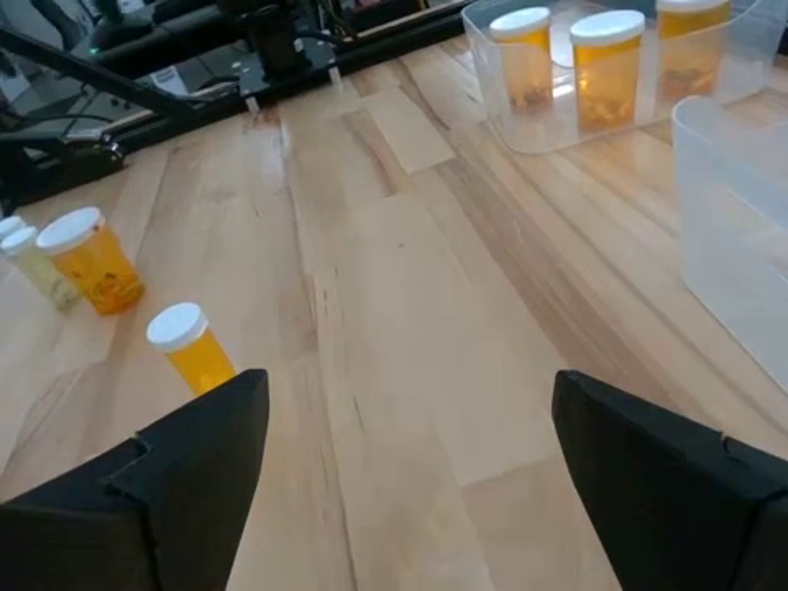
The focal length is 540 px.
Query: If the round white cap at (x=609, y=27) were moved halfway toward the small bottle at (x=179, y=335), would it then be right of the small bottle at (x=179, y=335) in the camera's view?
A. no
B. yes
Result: B
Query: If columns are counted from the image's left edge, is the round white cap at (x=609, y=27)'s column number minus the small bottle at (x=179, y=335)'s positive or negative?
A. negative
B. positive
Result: B
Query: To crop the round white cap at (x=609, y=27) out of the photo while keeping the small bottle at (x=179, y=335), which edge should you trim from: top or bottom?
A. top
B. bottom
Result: A
